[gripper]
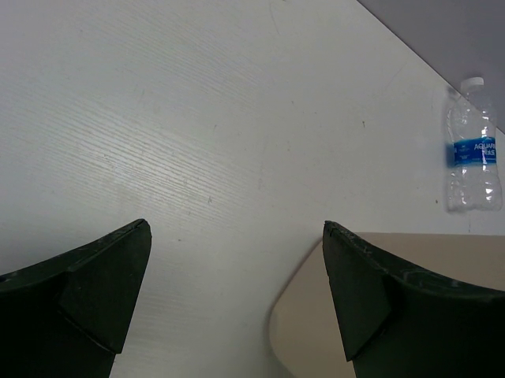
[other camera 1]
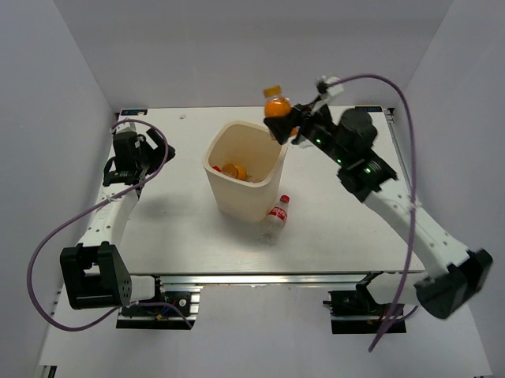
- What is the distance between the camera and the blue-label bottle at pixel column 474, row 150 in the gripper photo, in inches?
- Around 19.7 inches
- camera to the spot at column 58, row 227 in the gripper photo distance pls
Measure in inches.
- Around 10.4 inches
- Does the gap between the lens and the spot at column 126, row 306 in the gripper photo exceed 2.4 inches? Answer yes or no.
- Yes
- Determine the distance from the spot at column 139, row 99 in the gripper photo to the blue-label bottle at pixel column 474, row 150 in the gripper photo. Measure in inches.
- Around 20.3 inches
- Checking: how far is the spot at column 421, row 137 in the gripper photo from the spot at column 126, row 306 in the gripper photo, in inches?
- Around 20.9 inches
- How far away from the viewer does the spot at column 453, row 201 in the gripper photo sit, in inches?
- Around 21.3 inches
